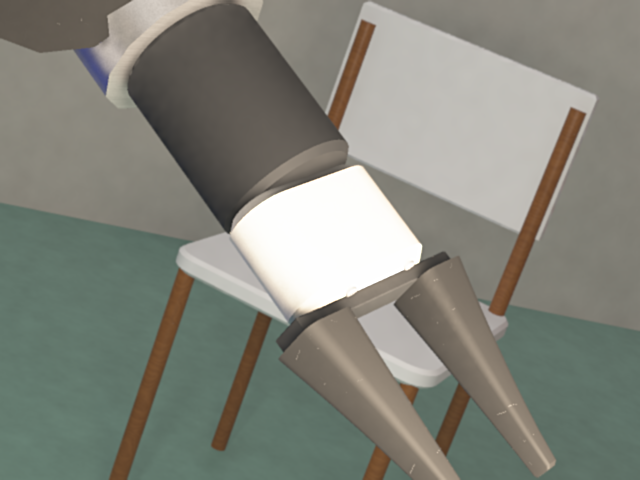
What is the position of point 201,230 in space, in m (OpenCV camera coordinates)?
(-0.299, -0.024, 3.604)

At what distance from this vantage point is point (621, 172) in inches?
155.67

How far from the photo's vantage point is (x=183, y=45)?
541 mm

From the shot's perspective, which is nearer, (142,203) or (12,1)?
(12,1)

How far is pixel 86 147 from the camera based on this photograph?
11.209 feet

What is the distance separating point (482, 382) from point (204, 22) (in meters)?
0.173

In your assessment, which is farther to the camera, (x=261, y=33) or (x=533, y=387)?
(x=533, y=387)

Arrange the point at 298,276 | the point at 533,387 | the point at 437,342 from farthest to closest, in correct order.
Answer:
the point at 533,387 > the point at 437,342 > the point at 298,276

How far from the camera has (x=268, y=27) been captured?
3.446 meters

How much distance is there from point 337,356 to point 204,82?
11.7 cm

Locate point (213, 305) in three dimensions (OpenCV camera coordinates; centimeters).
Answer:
(-24.2, 14.9, 324.7)

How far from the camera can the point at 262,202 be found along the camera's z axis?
52.4 cm

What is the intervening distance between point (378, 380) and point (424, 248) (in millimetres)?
3348

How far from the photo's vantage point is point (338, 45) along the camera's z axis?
3.524m

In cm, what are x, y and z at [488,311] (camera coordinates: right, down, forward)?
(27.6, 11.7, 234.3)

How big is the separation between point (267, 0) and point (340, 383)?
2.981m

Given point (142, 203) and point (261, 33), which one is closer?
point (261, 33)

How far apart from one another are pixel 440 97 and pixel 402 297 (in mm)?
1802

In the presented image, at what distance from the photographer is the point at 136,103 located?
1.845ft

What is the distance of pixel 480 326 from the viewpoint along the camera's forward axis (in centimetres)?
54.8

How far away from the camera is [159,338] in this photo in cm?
215.7

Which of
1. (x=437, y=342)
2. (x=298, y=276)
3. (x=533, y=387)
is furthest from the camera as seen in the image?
(x=533, y=387)

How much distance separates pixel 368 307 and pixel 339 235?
30 mm
